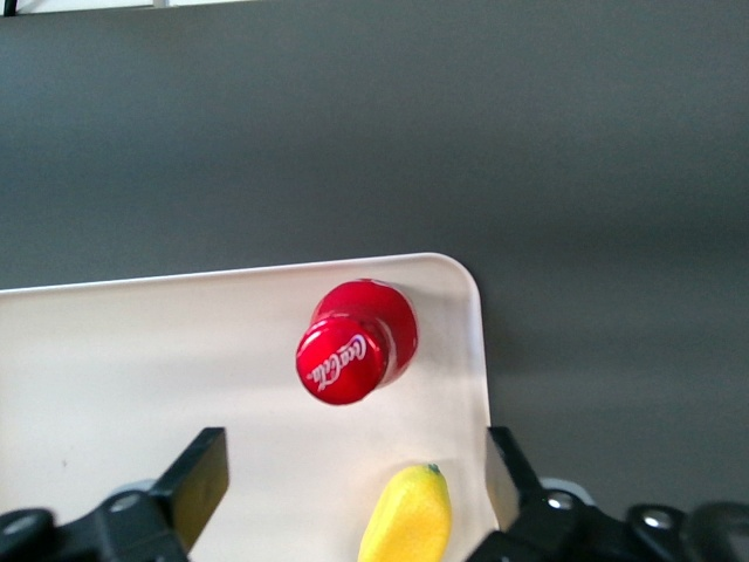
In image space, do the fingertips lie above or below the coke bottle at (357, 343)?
Below.
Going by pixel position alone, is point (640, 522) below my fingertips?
Yes.
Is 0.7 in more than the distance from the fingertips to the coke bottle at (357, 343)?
No.
